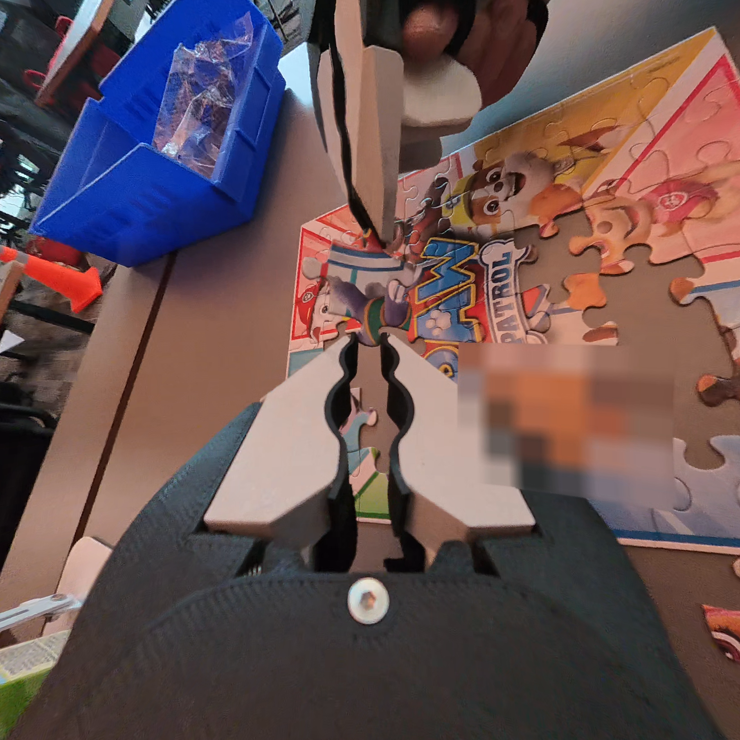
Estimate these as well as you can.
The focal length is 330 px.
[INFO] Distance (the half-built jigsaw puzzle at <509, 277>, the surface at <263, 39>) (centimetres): 36.0
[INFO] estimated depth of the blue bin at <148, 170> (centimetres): 27.3
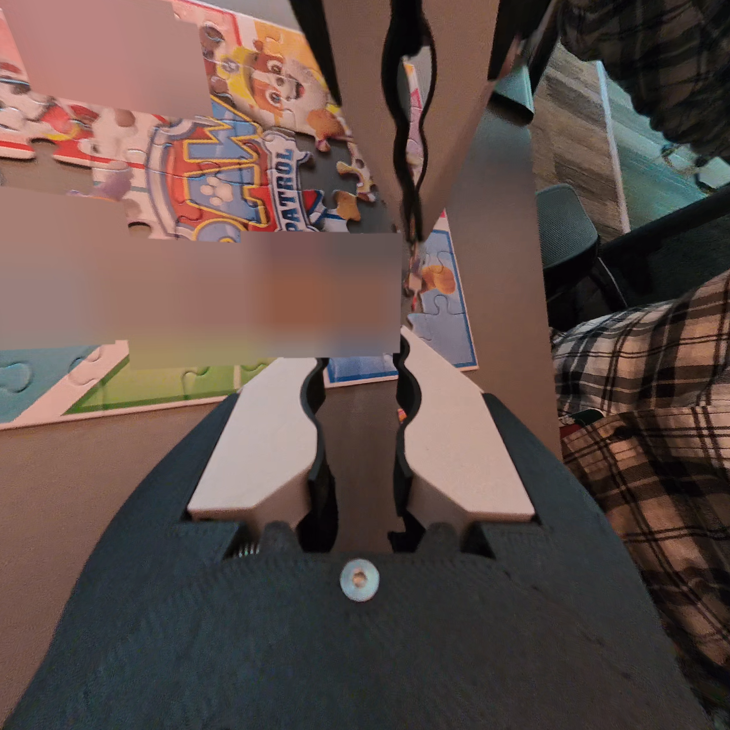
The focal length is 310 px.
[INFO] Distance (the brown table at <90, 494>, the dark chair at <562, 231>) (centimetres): 51.6
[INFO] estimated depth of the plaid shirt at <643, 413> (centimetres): 23.4
